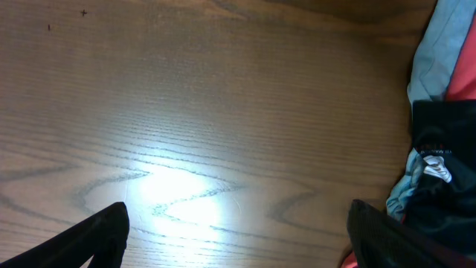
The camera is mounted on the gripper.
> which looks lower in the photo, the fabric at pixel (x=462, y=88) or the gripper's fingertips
the gripper's fingertips
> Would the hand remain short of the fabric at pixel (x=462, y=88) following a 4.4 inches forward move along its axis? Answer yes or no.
yes
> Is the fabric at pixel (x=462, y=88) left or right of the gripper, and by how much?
9.5 inches right
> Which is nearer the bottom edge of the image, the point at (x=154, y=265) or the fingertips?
the point at (x=154, y=265)
